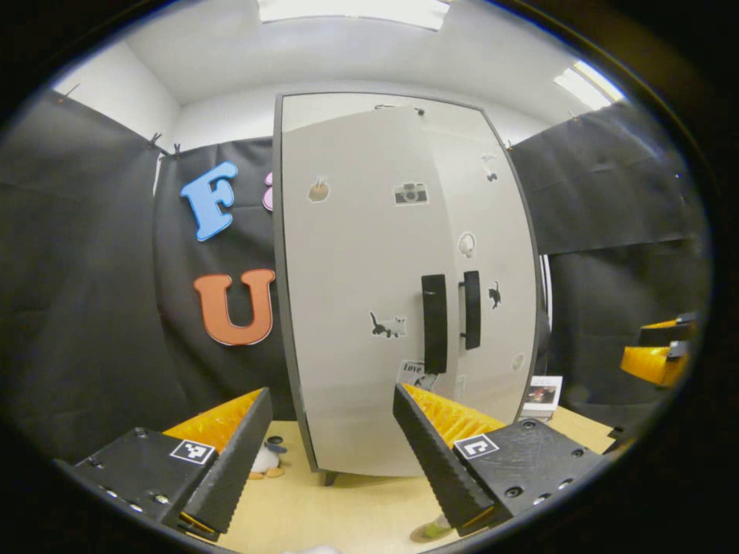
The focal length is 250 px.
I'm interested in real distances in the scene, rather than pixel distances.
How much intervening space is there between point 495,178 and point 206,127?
156.3 centimetres

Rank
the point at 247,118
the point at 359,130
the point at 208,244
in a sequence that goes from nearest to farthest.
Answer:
the point at 359,130, the point at 208,244, the point at 247,118

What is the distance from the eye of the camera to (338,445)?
0.38m

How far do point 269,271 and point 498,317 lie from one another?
80.2 centimetres

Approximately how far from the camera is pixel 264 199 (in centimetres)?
87.9

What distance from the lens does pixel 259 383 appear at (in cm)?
87.3

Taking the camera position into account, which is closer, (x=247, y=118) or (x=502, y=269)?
(x=502, y=269)

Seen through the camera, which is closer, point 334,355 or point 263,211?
point 334,355

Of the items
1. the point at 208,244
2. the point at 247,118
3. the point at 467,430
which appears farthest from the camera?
the point at 247,118

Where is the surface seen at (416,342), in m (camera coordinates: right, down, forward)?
(0.075, 0.112, 0.362)

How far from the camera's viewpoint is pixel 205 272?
2.680 ft

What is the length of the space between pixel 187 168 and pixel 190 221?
0.973 feet

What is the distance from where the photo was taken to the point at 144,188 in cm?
58.6

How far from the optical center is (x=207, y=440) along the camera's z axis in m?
0.06

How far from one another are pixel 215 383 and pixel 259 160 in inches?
44.18

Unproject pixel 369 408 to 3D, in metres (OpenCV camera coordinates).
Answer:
(0.008, 0.258, 0.374)

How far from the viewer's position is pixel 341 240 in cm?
36.9

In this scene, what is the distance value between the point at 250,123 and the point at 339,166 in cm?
120.3

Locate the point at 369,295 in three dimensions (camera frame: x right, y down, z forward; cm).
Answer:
(0.1, 3.1, 36.7)

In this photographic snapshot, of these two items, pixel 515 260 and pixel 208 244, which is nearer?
pixel 515 260

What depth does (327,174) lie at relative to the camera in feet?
1.21

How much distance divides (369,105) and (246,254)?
744 mm

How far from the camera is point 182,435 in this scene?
0.06 m
